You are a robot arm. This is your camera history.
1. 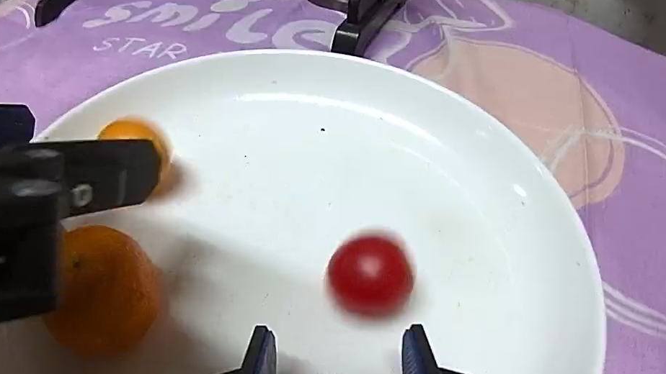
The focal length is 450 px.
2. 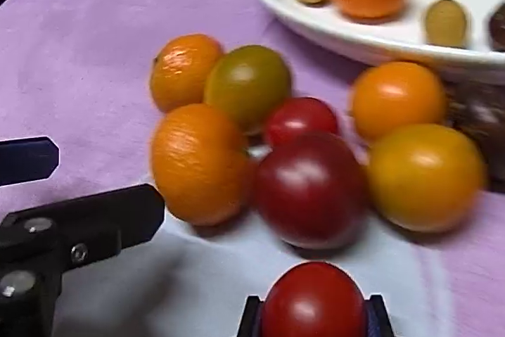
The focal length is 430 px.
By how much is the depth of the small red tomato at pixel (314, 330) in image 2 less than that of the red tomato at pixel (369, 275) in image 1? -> 4.1 centimeters
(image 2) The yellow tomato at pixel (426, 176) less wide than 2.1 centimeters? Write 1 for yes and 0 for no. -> 0
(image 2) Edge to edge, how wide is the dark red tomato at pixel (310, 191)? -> 3.5 centimeters
